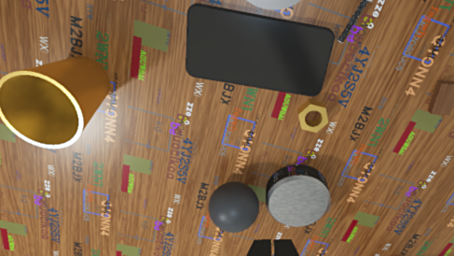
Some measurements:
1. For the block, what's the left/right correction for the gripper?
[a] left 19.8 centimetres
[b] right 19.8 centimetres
b
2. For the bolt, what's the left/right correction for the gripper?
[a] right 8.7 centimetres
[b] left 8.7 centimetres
a
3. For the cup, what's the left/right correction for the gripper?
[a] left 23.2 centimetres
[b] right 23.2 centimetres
a
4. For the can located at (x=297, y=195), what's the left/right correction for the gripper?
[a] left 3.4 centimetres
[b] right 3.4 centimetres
b
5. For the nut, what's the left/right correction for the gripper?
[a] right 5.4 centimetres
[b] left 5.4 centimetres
a
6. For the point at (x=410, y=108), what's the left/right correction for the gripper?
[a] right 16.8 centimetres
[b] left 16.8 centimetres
a
